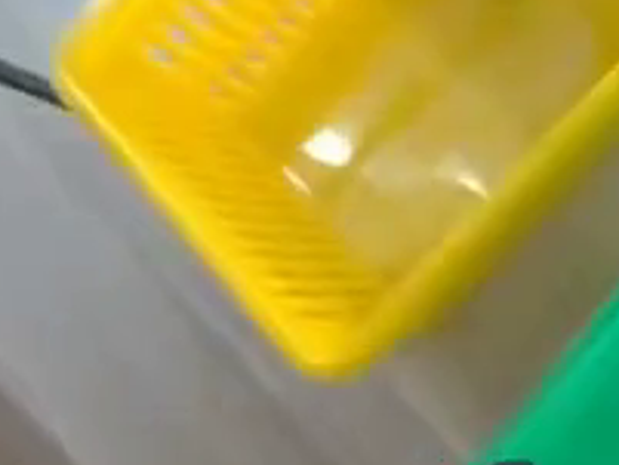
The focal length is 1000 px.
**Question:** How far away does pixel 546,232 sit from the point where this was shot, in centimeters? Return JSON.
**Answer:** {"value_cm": 32}

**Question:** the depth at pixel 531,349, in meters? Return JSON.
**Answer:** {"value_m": 0.32}

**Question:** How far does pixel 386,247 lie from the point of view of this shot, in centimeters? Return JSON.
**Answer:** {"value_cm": 33}

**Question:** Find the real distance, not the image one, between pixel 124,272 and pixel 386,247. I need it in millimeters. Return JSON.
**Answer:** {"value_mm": 107}

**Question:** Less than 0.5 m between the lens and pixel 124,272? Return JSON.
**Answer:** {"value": true}

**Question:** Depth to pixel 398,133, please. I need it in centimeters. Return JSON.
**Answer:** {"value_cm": 34}

